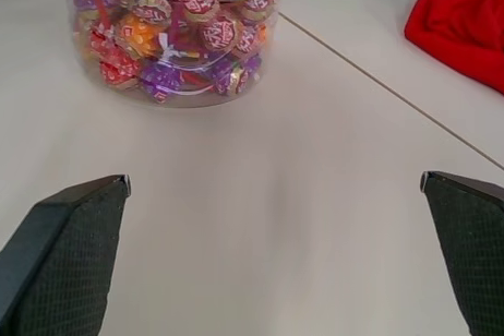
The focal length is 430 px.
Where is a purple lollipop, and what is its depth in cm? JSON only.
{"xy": [162, 80], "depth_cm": 24.4}
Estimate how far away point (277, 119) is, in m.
0.279
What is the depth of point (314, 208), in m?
0.223
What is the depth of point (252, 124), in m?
0.272
